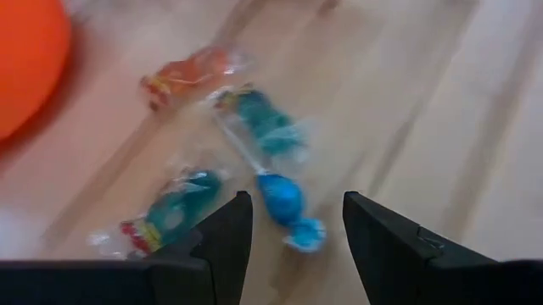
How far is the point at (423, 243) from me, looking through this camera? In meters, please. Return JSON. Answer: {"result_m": 0.064}
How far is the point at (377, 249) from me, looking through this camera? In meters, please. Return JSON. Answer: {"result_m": 0.078}
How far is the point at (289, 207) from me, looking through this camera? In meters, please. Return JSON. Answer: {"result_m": 0.124}
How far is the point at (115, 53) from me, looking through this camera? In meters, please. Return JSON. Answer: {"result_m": 0.179}
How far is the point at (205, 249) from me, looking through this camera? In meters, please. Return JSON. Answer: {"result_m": 0.062}
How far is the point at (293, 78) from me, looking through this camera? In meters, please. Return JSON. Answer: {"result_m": 0.166}
